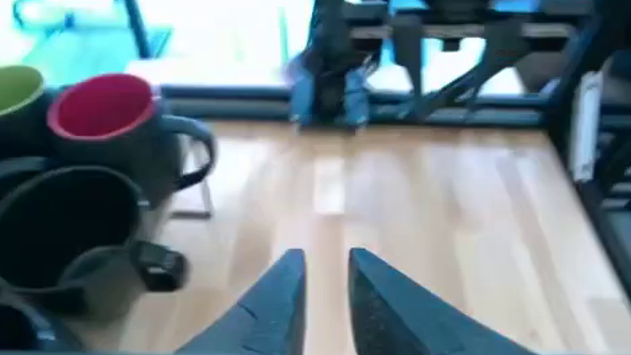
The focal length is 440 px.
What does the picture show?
A blurry view from a gripper facing a light wooden tabletop, with several dark mugs on the left and dark equipment at the back.
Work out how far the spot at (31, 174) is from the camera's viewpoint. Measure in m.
About 0.317 meters from the camera.
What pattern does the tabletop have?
It has a light wood look with strips in slightly different shades.
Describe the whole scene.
A light wooden surface fills most of the view, with dark gripper fingers reaching in from the bottom. Several dark mugs are grouped on the left, including one with a pinkish-red inside and one with a green inside. Dark bars and mechanical-looking parts stand along the far side, with a bright background behind them.
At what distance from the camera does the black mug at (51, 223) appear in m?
It's 0.331 meters away.
